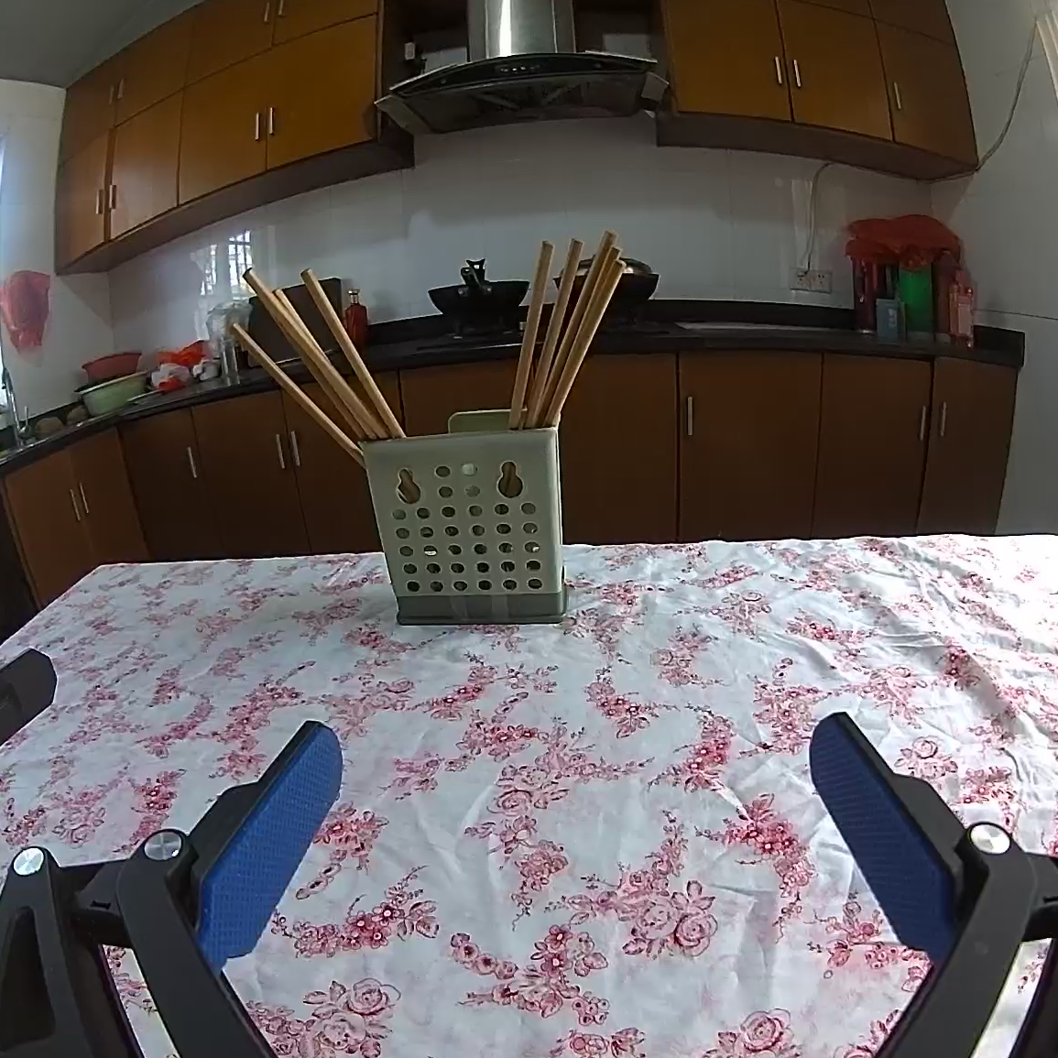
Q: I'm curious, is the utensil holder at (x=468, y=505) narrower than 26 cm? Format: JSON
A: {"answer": true}
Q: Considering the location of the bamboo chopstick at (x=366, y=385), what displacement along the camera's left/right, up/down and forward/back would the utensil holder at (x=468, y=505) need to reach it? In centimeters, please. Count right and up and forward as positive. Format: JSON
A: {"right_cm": -5.6, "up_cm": 7.0, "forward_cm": -5.3}
